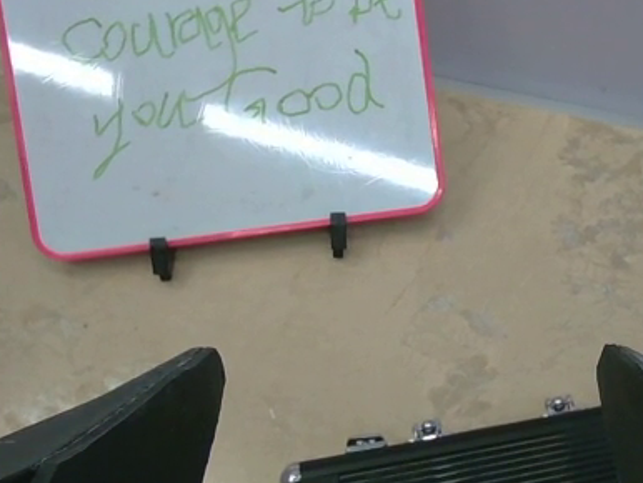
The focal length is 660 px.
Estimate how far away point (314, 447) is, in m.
0.487
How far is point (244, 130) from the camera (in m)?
0.550
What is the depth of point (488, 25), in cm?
64.2
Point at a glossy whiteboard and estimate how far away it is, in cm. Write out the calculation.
Position in the image: (219, 59)
Edges: (12, 95), (425, 42)
Span in pixels = √((425 − 12)² + (95 − 42)²) = 416 px
True span ≈ 34.6 cm
Distance = focal length × true span / span in pixels = 660 × 34.6 / 416 = 54.9 cm
